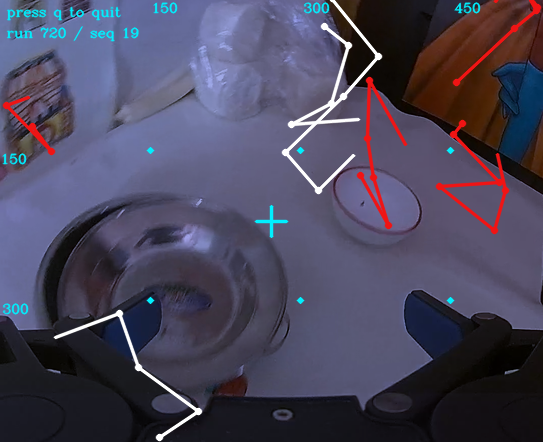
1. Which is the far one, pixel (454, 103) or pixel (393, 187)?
pixel (454, 103)
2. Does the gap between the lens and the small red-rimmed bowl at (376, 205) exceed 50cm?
no
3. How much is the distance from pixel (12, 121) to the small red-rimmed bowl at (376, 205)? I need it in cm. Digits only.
36
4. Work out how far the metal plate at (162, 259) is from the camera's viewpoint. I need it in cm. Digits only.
28
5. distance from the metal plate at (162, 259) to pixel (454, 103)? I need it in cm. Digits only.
71
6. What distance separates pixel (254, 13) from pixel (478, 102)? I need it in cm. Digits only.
56
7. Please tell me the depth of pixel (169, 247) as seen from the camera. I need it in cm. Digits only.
28
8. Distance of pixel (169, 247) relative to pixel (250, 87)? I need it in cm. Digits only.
23
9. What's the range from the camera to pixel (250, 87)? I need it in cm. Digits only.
42
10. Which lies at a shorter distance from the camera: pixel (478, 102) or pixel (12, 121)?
pixel (12, 121)
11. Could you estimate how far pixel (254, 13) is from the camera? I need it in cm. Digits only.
36
